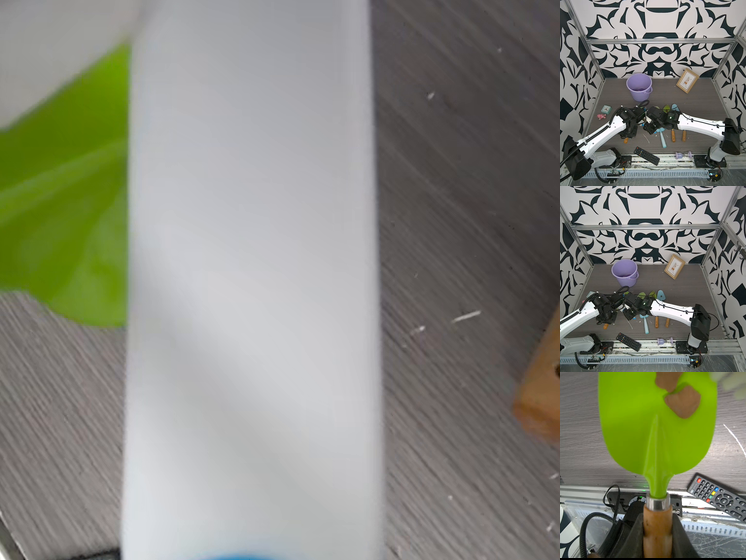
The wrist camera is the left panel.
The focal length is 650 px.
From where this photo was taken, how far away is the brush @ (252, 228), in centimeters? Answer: Approx. 8.3 cm
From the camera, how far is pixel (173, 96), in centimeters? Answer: Approx. 8.7 cm
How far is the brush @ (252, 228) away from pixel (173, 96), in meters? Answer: Approx. 0.020 m
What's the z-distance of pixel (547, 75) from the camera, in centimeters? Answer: Approx. 25.4 cm
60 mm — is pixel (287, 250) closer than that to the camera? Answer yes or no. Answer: No
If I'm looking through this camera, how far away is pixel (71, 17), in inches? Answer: Approx. 2.9 in
